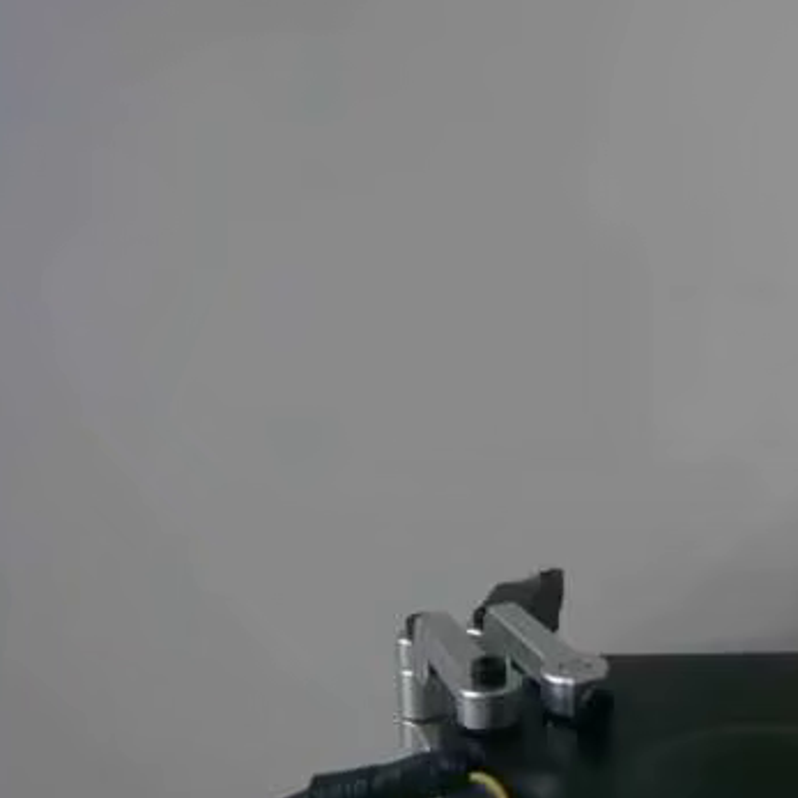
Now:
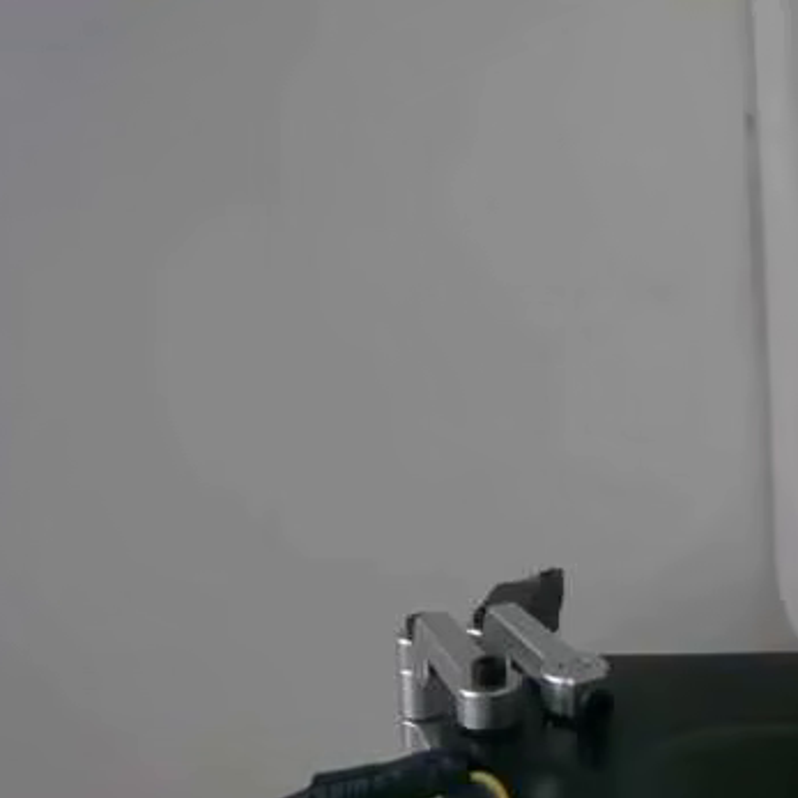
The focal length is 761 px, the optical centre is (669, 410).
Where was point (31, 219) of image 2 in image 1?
[209, 192]
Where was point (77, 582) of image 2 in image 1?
[216, 520]
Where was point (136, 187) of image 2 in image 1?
[303, 169]
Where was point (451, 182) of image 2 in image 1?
[582, 183]
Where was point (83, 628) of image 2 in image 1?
[218, 561]
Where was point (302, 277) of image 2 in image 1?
[441, 259]
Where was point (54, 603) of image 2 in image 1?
[194, 537]
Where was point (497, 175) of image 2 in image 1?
[624, 179]
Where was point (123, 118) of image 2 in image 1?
[297, 107]
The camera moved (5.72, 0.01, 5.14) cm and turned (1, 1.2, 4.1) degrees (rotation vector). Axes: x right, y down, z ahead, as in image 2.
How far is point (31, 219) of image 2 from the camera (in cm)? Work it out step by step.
Same point in image 1: (209, 192)
Lens distortion: too large to triangulate
Depth ≈ 46.7 cm
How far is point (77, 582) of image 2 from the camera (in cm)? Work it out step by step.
Same point in image 1: (216, 520)
Lens distortion: too large to triangulate
Depth ≈ 52.3 cm
